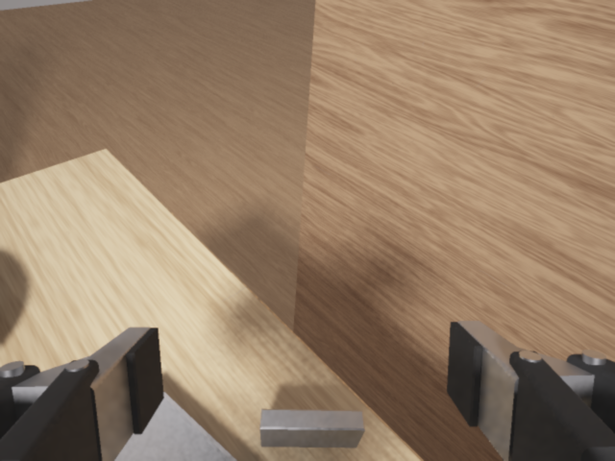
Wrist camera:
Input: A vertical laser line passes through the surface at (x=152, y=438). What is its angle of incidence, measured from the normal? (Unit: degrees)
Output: 0 degrees
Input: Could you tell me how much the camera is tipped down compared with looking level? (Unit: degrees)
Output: 44 degrees
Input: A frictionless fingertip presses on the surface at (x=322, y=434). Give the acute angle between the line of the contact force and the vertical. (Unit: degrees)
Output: 89 degrees
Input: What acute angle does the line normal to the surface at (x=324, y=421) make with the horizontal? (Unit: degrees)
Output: 90 degrees
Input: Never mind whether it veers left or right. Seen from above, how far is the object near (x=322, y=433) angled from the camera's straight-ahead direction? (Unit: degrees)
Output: 86 degrees
